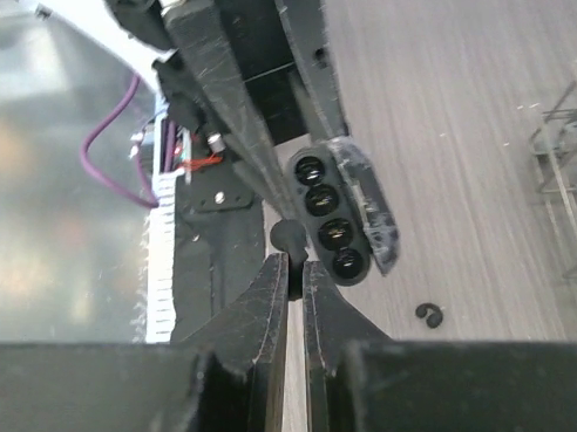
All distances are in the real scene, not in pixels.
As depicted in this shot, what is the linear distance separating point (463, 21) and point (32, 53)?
592 millimetres

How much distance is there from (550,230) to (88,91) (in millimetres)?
585

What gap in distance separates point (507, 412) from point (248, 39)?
224 millimetres

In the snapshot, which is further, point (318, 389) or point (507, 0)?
point (507, 0)

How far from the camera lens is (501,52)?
0.57m

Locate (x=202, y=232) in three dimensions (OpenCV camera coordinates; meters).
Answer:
(-0.095, 0.018, 0.512)

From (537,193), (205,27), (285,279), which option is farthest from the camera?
(537,193)

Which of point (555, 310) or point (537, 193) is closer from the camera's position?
point (555, 310)

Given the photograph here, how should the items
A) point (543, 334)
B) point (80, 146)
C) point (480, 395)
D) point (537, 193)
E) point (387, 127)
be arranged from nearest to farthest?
1. point (480, 395)
2. point (543, 334)
3. point (537, 193)
4. point (387, 127)
5. point (80, 146)

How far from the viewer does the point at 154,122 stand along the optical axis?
58.0cm

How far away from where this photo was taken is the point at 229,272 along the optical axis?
0.49 metres

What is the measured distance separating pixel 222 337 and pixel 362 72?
0.55 m

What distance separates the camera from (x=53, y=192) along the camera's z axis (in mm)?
555

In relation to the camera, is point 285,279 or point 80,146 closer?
point 285,279

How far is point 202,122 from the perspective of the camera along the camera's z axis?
439mm

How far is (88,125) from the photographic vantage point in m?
0.59

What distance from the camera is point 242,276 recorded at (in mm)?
490

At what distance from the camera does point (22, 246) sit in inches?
20.92

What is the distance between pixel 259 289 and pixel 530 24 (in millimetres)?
633

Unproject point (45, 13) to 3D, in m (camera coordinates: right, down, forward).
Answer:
(-0.354, -0.295, 0.671)

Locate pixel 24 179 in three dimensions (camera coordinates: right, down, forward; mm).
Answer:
(-323, -44, 567)

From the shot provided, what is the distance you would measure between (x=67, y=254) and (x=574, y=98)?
0.62 metres

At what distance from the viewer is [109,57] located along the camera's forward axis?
24.66 inches
